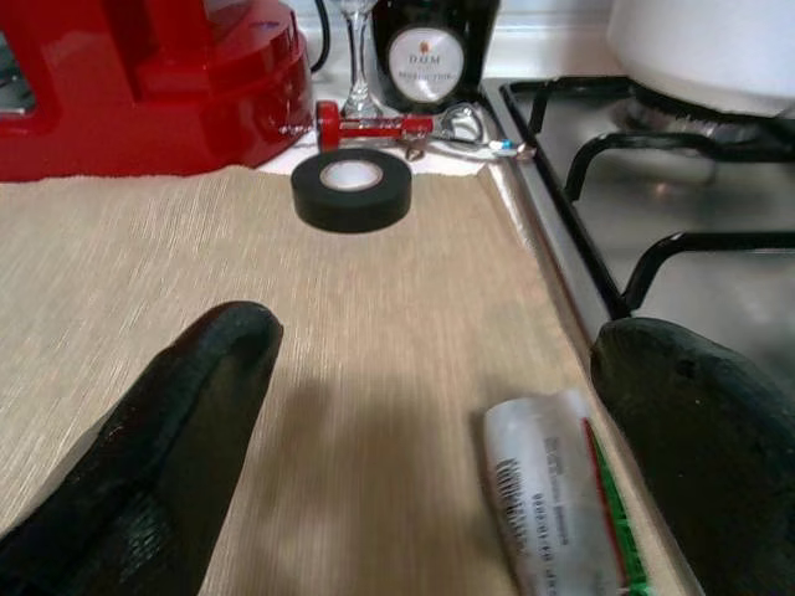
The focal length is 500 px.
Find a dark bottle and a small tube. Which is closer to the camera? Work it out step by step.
Dark bottle: at (429, 51), depth ≈ 34.1 cm
Small tube: at (553, 491), depth ≈ 13.7 cm
Comparison: 13.7 < 34.1
Closer to the camera: small tube
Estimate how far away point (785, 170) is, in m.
0.30
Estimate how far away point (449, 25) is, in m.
0.34
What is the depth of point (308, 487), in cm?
15.8
